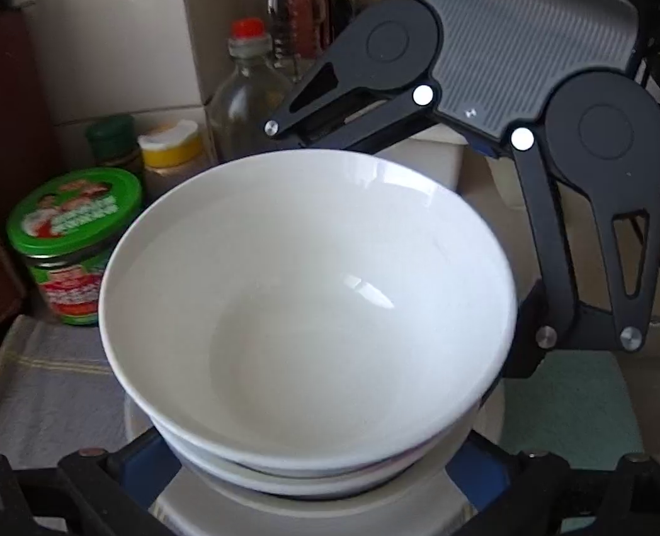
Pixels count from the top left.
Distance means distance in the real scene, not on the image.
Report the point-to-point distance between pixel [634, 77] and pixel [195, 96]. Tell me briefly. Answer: Around 30.9 cm.
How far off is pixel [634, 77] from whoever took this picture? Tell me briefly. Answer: Somewhere near 11.6 cm.
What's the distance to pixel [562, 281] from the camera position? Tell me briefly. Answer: I'd estimate 13.0 cm.
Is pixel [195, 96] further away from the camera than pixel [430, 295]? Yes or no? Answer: yes
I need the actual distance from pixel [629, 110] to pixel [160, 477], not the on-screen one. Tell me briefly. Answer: I'd say 16.9 cm.
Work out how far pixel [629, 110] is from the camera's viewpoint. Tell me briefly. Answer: About 11.4 cm from the camera.
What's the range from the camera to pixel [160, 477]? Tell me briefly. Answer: Somewhere near 10.8 cm.
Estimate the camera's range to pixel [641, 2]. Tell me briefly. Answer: It's about 10.0 cm away.
